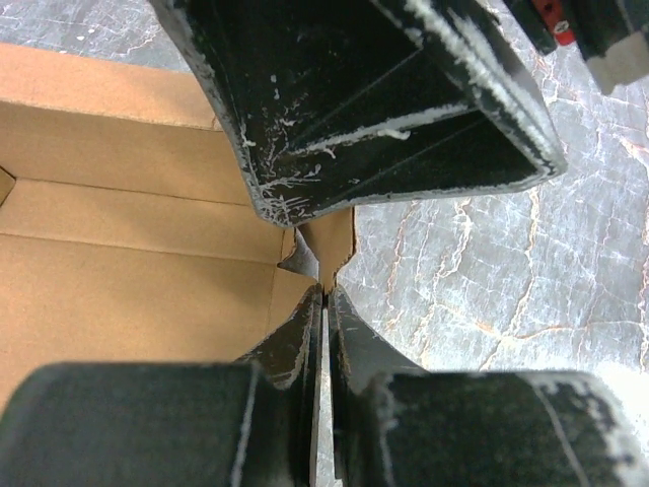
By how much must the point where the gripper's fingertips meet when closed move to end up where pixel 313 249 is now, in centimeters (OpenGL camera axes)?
(-0.5, 1.7, -2.1)

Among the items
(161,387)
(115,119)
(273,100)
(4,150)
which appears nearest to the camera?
(161,387)

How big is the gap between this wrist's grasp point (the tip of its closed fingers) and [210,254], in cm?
6.2

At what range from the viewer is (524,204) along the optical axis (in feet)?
0.731

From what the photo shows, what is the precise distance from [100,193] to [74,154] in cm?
3.5

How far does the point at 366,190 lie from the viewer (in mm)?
97

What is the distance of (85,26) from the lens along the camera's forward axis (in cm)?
21.7

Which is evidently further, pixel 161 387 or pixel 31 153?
pixel 31 153

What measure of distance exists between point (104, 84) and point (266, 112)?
0.070 metres

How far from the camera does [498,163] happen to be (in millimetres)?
72

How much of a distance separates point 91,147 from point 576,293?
23.2cm

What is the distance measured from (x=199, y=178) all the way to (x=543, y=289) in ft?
0.578

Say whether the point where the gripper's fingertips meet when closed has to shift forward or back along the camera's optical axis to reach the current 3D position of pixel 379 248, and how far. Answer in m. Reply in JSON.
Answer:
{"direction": "forward", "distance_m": 0.048}

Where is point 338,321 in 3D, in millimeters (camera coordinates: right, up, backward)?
(2, -20, -106)

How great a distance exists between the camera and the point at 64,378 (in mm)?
33

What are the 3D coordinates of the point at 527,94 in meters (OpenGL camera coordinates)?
(0.030, 0.023, -0.060)

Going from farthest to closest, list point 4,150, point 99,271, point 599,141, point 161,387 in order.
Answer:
point 599,141 > point 99,271 > point 4,150 > point 161,387

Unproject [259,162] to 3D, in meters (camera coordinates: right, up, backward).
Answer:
(-0.016, 0.019, -0.090)

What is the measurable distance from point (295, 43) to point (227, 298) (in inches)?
5.18

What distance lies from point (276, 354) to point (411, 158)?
2.00 inches

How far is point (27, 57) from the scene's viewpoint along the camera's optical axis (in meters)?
0.113

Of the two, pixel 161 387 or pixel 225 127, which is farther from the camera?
pixel 225 127

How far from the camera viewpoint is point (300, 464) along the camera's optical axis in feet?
0.209

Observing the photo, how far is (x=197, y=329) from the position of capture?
0.551ft

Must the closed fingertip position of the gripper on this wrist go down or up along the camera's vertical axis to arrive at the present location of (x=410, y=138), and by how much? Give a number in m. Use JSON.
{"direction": "up", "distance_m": 0.041}

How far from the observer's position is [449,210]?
21.3 centimetres

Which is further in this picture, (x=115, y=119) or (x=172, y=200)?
(x=172, y=200)
